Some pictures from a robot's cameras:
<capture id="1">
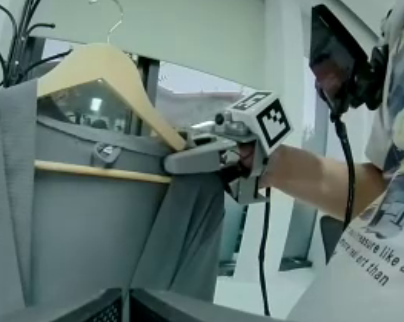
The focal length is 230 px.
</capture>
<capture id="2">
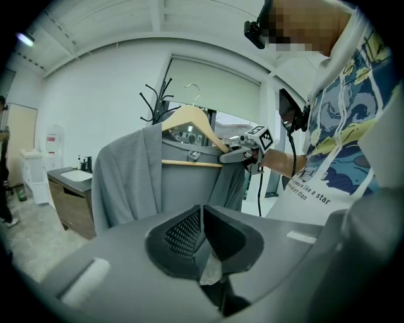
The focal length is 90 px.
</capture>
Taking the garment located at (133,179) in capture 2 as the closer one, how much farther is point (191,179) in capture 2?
Approximately 6.2 cm.

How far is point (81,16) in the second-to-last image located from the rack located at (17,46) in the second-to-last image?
Approximately 59.5 cm.

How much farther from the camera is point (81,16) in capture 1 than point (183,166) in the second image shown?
77.1 cm.

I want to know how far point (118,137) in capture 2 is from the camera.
Approximately 85.2 cm.

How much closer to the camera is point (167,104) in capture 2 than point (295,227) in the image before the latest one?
89.9 cm.

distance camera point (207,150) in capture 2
Approximately 27.8 cm.

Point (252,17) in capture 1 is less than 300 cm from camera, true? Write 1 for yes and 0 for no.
1

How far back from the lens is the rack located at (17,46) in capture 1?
Approximately 57.7 cm.

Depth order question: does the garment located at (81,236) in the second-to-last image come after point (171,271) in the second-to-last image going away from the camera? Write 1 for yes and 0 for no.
0

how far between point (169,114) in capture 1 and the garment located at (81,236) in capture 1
Approximately 120.5 cm.

